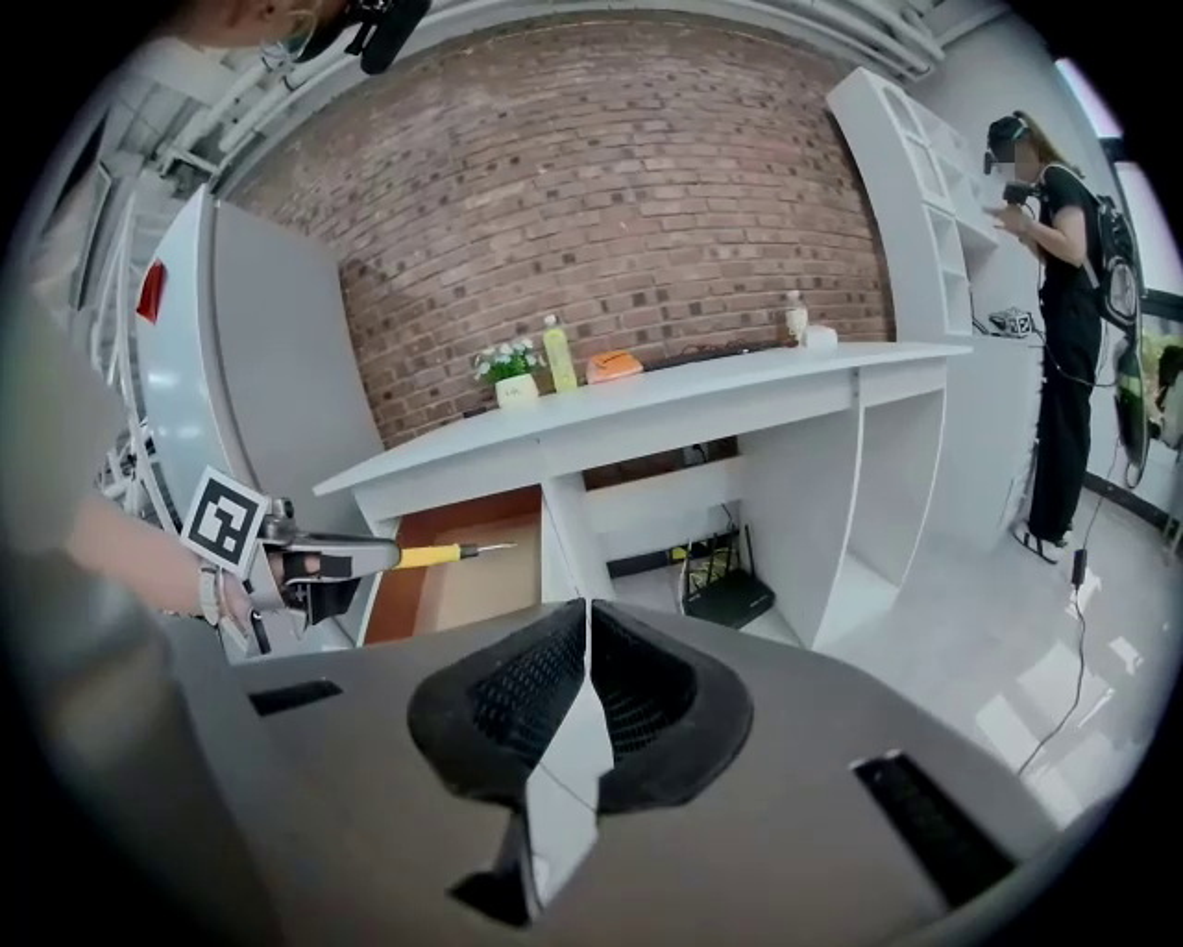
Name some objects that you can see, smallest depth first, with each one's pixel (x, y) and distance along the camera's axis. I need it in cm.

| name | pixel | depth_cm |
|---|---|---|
| white bottle | [797, 313] | 71.3 |
| yellow-green bottle | [555, 339] | 74.2 |
| orange tissue pack | [620, 363] | 76.4 |
| black router | [732, 596] | 77.3 |
| white flower pot | [516, 391] | 77.7 |
| white shelf | [621, 507] | 84.1 |
| white shelf | [655, 589] | 94.4 |

